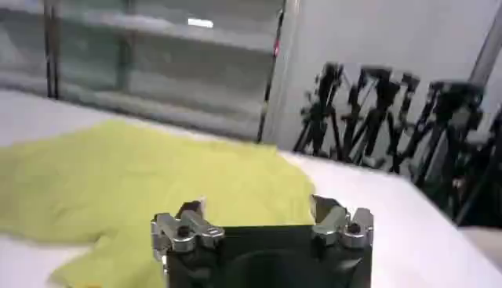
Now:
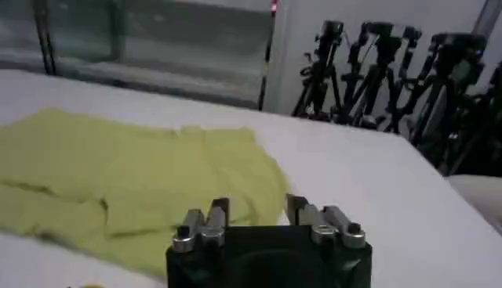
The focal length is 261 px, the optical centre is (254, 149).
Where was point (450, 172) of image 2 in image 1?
[457, 221]
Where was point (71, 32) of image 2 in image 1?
[80, 61]
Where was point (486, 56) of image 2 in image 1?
[483, 106]
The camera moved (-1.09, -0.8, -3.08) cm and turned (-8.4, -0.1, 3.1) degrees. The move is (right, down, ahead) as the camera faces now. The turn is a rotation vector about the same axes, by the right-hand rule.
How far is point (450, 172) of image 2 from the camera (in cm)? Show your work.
Same point in image 1: (457, 221)
Lens distortion: small
Corrected for the turn = (457, 221) rotated by (8.4, 0.1, -3.1) degrees = (455, 171)
Shift in x = 455 - 450 = 5 px, too small to triangulate
Depth ≈ 119.3 cm
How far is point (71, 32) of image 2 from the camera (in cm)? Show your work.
Same point in image 1: (80, 61)
Lens distortion: small
Corrected for the turn = (80, 61) rotated by (8.4, 0.1, -3.1) degrees = (64, 26)
Shift in x = 64 - 71 = -7 px, too small to triangulate
Depth ≈ 119.7 cm
